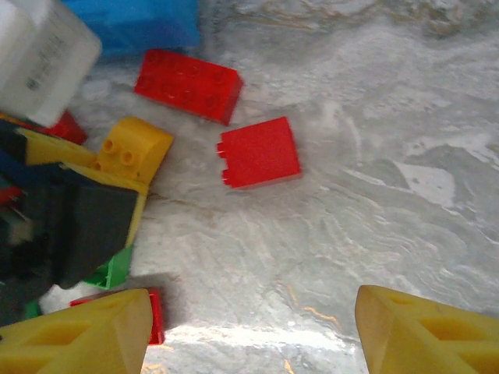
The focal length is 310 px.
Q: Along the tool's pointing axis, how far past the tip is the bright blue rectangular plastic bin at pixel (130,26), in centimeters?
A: 11.6 cm.
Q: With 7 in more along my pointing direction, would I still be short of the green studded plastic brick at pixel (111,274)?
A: No.
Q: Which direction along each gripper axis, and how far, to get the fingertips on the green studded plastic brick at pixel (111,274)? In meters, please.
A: 0.088 m to the left, 0.059 m down and 0.080 m forward.
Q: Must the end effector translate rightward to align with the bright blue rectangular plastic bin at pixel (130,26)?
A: No.
